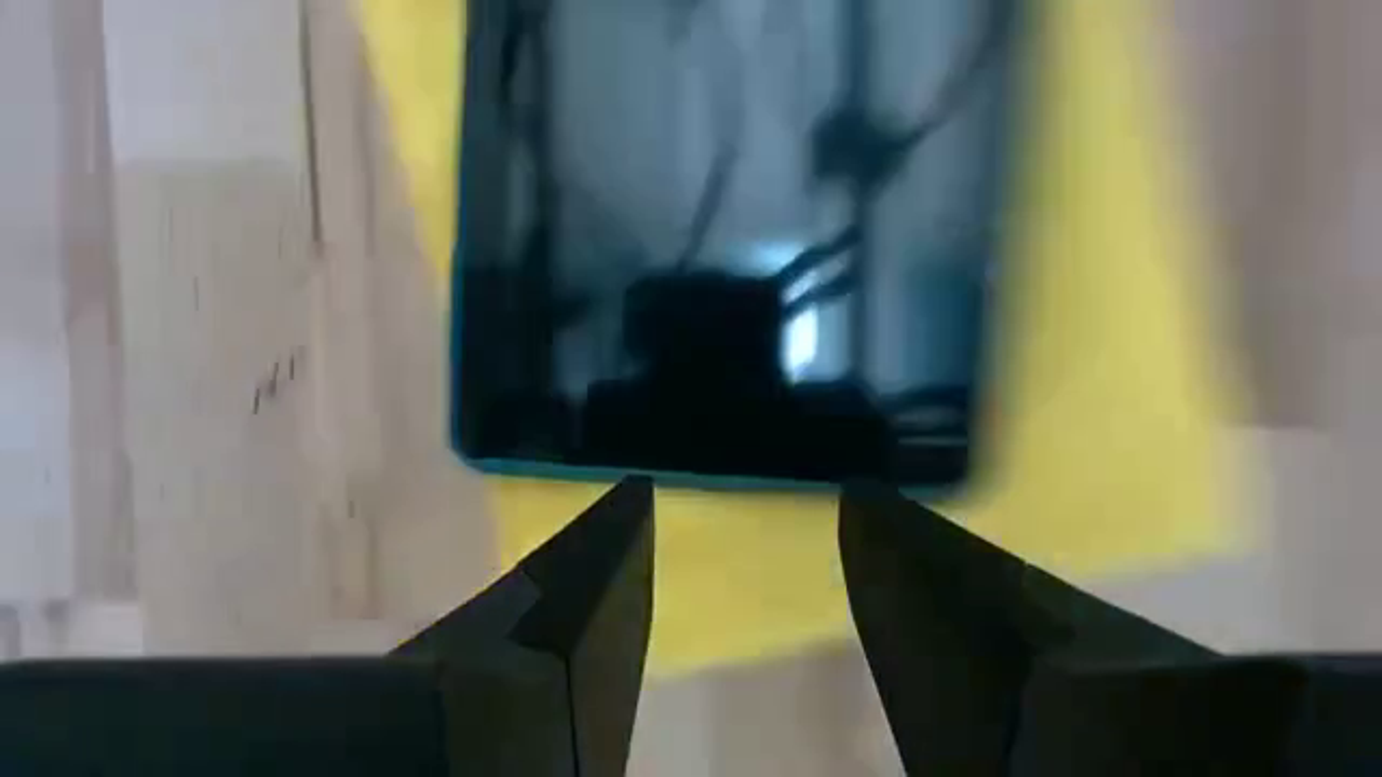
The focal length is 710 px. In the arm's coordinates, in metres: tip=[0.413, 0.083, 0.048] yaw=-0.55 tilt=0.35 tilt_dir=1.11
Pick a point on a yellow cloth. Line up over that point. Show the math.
Yellow cloth: at (1102, 495)
Where the gripper would land: (744, 470)
Offset right in the image ≈ 0.082 m
Offset up in the image ≈ -0.005 m
Image right, in the arm's axes = (cos(yaw), sin(yaw)) = (cos(-0.55), sin(-0.55)) = (0.853, -0.523)
Image up, in the arm's axes = (-sin(yaw), cos(yaw)) = (0.523, 0.853)
Move = offset right · image right + offset up · image up = 0.082 · (0.853, -0.523) + (-0.005) · (0.523, 0.853) = (0.067, -0.047) m
Goal = tip + move = (0.413, 0.083) + (0.067, -0.047) = (0.480, 0.036) m
Length of the move = √(0.067² + (-0.047)²) = 0.082 m
Lined up to begin with (within 0.02 m)? 0.082 ≥ 0.02, so no
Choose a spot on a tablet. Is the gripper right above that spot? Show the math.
Tablet: at (737, 158)
Where the gripper would land: (744, 470)
Offset right in the image ≈ -0.002 m
Offset up in the image ≈ 0.069 m
Image right, in the arm's axes = (cos(yaw), sin(yaw)) = (cos(-0.55), sin(-0.55)) = (0.853, -0.523)
Image up, in the arm's axes = (-sin(yaw), cos(yaw)) = (0.523, 0.853)
Move = offset right · image right + offset up · image up = -0.002 · (0.853, -0.523) + 0.069 · (0.523, 0.853) = (0.034, 0.060) m
Goal = tip + move = (0.413, 0.083) + (0.034, 0.060) = (0.447, 0.143) m
Length of the move = √(0.034² + 0.060²) = 0.069 m
Lined up (within 0.02 m)? 0.069 ≥ 0.02, so no
